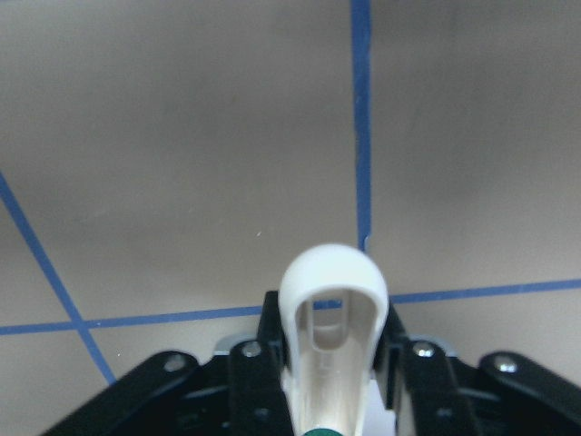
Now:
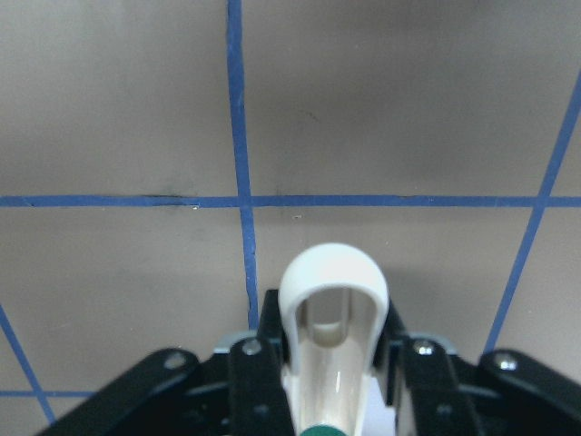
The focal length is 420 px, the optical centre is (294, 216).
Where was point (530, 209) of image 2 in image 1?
out of view
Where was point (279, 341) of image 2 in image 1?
on the gripper
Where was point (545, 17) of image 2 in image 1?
out of view
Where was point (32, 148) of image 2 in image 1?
out of view
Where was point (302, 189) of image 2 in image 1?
out of view
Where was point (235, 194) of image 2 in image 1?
out of view
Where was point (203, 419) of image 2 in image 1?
on the gripper
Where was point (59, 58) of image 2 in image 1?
out of view
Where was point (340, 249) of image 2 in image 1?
moved
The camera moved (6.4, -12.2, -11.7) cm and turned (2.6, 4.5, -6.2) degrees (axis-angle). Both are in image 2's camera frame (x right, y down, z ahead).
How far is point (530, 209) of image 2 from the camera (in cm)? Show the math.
In image 1: out of view, so can't triangulate
Estimated depth ≈ 33.0 cm
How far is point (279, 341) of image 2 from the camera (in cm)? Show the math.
In image 1: it moves with the camera, so can't triangulate
Estimated depth ≈ 12.3 cm
